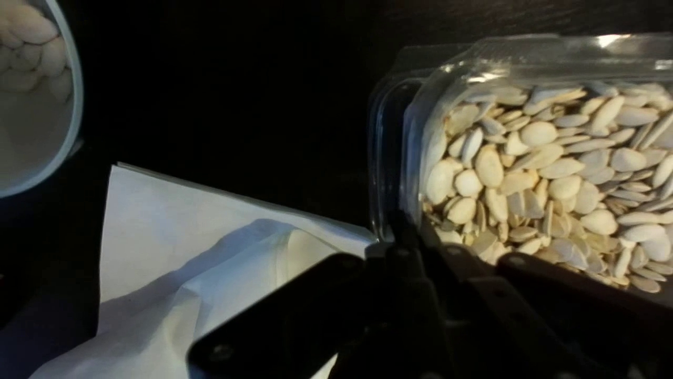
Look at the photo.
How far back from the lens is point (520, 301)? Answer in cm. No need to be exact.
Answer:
9 centimeters
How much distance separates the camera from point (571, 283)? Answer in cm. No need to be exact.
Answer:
11 centimeters
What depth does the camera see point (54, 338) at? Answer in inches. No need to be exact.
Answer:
11 inches
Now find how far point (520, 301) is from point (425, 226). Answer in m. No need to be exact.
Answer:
0.06 meters
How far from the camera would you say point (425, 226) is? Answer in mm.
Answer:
151 millimeters
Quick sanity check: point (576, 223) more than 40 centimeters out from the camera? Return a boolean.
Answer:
false
